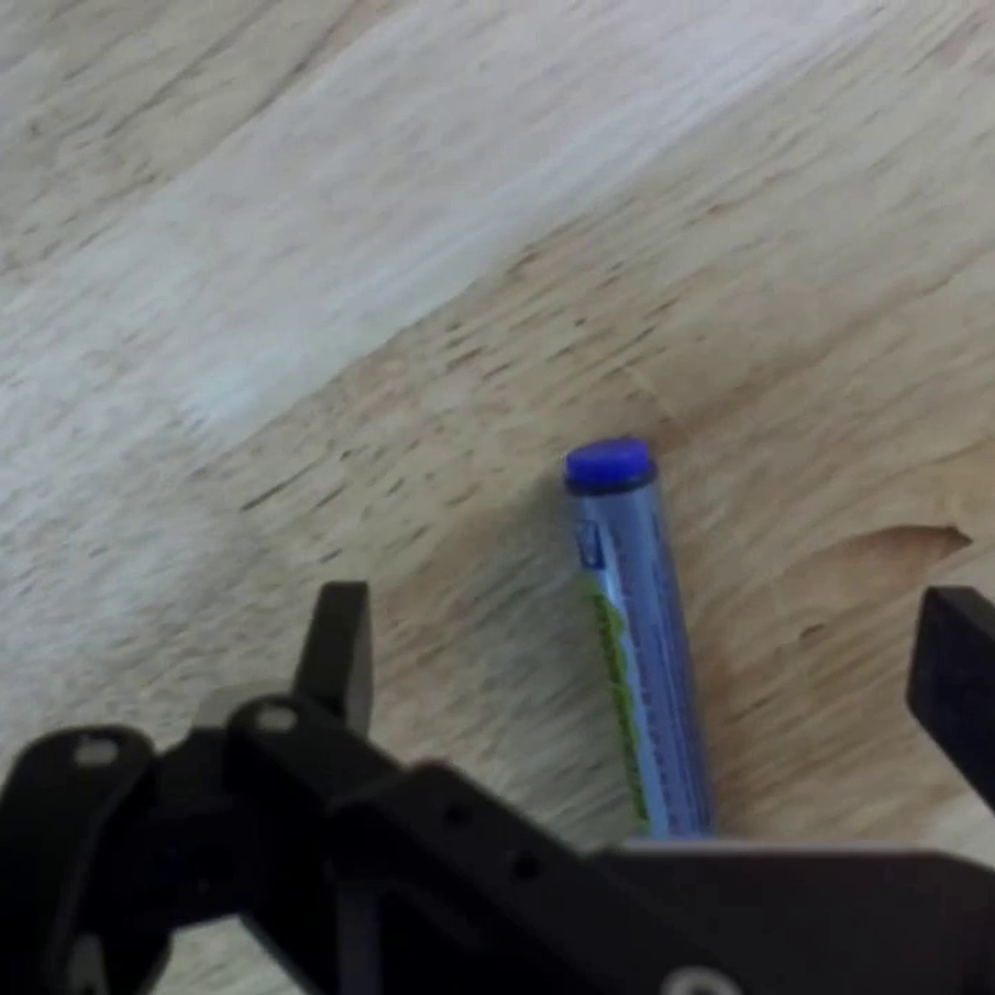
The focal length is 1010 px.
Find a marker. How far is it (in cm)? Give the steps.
Location: (610, 467)
Endpoints: (603, 647), (686, 632)
Size in the image = sqrt((686 - 603)^2 + (647 - 632)^2) = 84 px
Actual size ≈ 1.7 cm
Depth = focal length * actual size / size in the image = 1010 * 1.7 / 84 = 20.4 cm
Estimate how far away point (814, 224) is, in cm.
20.0
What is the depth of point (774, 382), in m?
0.21
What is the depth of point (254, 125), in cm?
20.1
